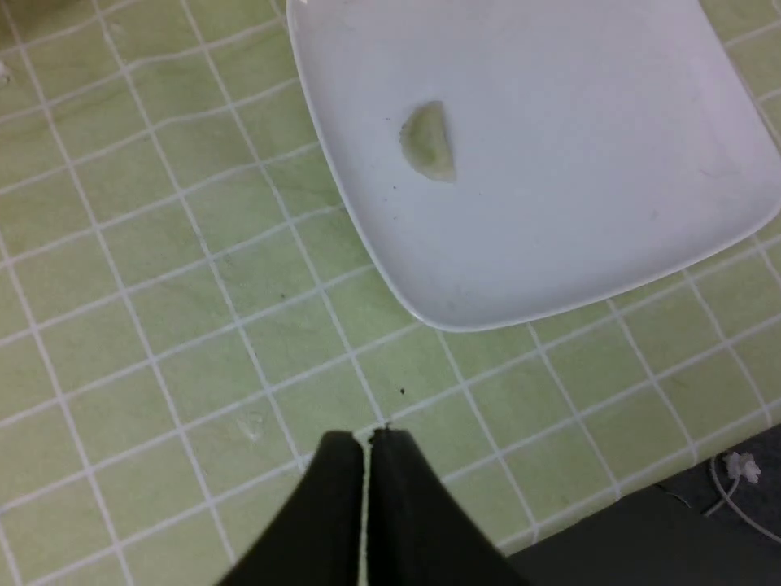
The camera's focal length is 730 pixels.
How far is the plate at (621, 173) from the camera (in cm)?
42.2
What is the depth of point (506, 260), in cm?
40.3
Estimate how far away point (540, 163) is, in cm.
41.8
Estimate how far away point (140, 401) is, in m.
0.376
